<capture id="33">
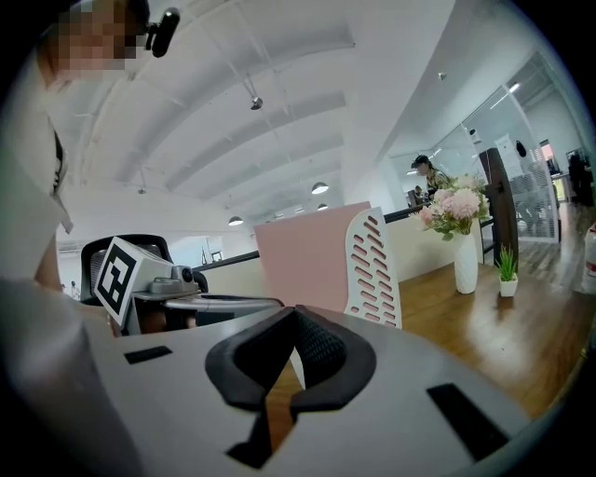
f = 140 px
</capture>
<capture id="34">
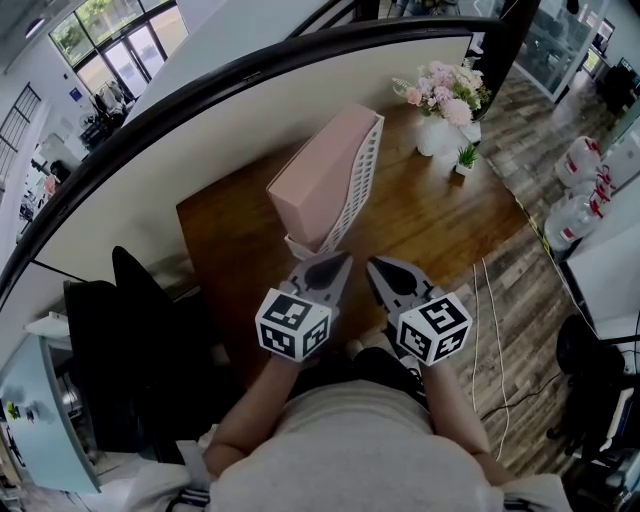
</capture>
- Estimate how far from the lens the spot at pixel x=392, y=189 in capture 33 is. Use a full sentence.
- Measured from the camera, the spot at pixel x=392, y=189 in capture 33 is 2.64 meters away.
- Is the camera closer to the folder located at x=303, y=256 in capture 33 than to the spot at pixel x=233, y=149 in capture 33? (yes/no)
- yes
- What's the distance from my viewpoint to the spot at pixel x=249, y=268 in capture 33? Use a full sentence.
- The camera is separated from the spot at pixel x=249, y=268 in capture 33 by 0.69 meters.
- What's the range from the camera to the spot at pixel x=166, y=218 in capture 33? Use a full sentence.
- From where the picture was taken, the spot at pixel x=166, y=218 in capture 33 is about 3.73 meters away.
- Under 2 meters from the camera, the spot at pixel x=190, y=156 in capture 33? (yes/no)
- no
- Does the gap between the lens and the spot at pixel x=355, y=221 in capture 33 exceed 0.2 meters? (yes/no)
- yes
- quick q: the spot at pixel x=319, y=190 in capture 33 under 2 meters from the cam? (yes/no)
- no
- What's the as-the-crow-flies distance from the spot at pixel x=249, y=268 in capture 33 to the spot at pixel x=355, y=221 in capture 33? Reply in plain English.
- Straight-line distance, the spot at pixel x=249, y=268 in capture 33 to the spot at pixel x=355, y=221 in capture 33: 0.59 meters.
